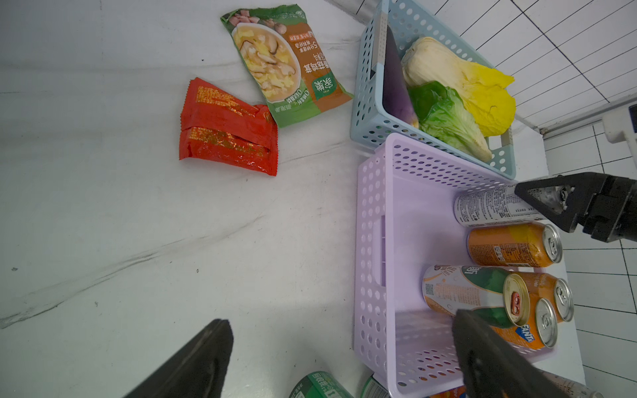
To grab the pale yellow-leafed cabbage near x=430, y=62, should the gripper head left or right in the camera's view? right
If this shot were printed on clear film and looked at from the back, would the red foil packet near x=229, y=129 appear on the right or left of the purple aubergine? right
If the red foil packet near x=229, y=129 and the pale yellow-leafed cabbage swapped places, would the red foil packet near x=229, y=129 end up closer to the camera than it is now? no
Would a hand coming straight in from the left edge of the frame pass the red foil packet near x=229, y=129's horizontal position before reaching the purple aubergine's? yes
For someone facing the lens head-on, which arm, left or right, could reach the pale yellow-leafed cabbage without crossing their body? left
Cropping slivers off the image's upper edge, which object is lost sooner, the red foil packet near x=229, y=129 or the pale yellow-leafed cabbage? the pale yellow-leafed cabbage
